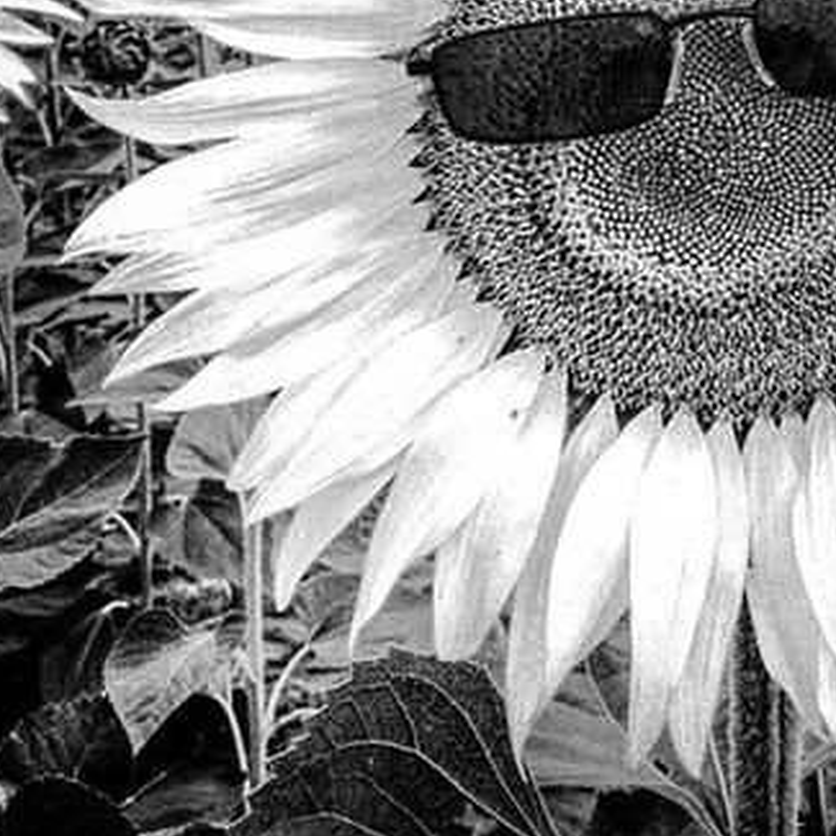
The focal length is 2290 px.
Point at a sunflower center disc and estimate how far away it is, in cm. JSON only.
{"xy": [726, 160], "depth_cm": 57.0}
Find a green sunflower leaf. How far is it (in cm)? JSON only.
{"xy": [402, 801], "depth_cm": 58.6}
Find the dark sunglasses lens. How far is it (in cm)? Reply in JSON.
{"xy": [554, 78], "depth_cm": 53.9}
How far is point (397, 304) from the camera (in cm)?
57.0
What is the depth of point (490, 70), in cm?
54.2
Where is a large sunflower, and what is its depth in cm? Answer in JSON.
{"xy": [731, 212], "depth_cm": 57.0}
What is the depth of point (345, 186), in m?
0.565
